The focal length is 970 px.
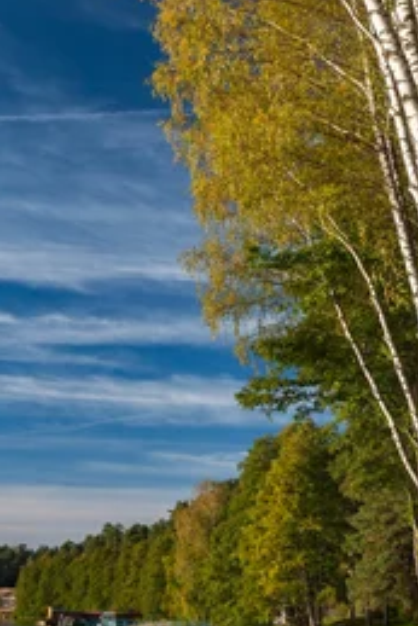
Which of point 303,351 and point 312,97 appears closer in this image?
point 312,97

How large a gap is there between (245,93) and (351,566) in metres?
40.8

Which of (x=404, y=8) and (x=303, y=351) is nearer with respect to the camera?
(x=404, y=8)

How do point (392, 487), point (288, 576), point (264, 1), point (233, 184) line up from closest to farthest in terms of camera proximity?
point (264, 1) < point (233, 184) < point (392, 487) < point (288, 576)

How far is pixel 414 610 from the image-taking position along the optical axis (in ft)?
158

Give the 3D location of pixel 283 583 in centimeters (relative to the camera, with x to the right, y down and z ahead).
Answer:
(335, 1213, 4739)

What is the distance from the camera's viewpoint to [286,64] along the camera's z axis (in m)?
13.4

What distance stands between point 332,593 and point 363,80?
150 feet

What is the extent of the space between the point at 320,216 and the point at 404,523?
26030mm

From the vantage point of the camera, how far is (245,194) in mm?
15373

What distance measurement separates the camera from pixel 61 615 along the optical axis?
83.3 meters

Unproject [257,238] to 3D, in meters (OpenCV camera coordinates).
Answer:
(0.92, -1.45, 18.63)

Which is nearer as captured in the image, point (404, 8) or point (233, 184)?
point (404, 8)

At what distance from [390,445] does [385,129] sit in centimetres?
1477

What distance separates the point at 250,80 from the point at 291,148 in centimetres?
156

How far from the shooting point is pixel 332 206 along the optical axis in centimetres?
1589

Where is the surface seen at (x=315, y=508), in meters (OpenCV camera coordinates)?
(4.81, 8.74, 46.94)

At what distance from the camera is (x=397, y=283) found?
17.9 meters

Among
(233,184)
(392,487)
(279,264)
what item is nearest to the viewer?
(233,184)

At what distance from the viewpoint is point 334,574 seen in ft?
166

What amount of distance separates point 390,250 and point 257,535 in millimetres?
33603

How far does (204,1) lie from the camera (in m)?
12.7

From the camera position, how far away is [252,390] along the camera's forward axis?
22377 mm
